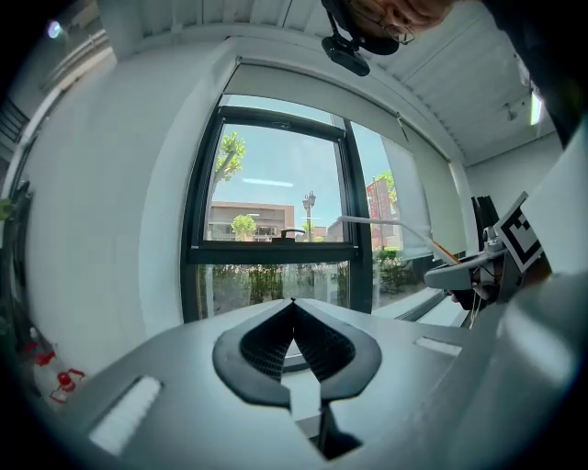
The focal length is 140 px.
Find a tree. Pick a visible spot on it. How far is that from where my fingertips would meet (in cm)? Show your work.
Where the fingertips would meet: pixel (303, 295), depth ≈ 11.0 cm
Tree: pixel (243, 226), depth ≈ 66.4 cm
Ahead = object depth − fingertip depth = 66.4 − 11.0 = 55.4 cm
Right of the fingertips ≈ -25.3 cm
Down from the fingertips ≈ -7.9 cm
Straight-line distance = √(ahead² + right² + down²) = √(55.4² + (-25.3)² + (-7.9)²) = 61.4 cm
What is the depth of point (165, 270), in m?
0.373
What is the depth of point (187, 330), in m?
0.052
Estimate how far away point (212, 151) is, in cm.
60.9
